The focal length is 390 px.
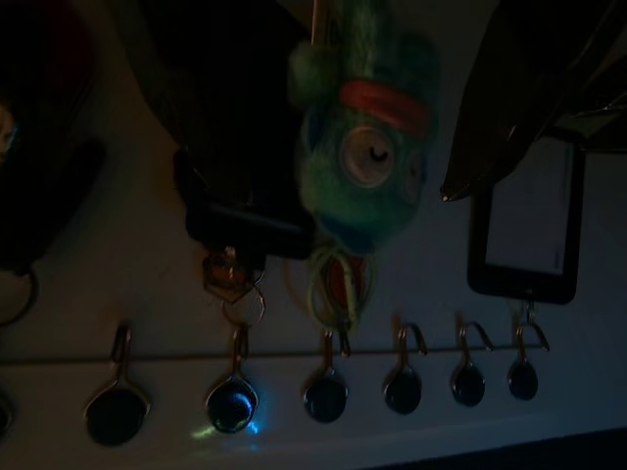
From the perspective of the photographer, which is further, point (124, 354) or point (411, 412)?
point (411, 412)

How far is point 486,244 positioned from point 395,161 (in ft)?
0.32

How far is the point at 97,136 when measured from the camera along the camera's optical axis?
6.08 inches

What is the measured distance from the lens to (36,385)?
14.5 centimetres

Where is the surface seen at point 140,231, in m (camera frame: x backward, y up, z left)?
(-0.159, 0.004, 0.070)

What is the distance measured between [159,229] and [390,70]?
0.373ft

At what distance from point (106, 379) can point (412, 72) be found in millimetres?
175

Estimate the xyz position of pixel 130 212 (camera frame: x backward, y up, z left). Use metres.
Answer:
(-0.158, 0.011, 0.074)

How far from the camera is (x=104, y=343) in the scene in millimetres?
153

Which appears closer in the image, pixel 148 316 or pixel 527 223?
pixel 148 316

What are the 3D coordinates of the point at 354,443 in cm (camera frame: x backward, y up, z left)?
(-18.6, -9.9, -2.1)

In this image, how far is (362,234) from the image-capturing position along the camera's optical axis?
163mm

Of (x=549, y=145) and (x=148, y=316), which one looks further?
(x=549, y=145)

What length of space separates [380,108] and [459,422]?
6.72 inches

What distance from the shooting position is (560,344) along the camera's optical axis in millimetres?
241

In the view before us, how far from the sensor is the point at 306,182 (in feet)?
0.51

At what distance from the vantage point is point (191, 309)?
16.4cm

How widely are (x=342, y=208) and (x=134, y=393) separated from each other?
0.11 metres

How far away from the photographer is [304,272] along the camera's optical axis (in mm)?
182

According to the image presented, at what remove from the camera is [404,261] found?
0.20 meters
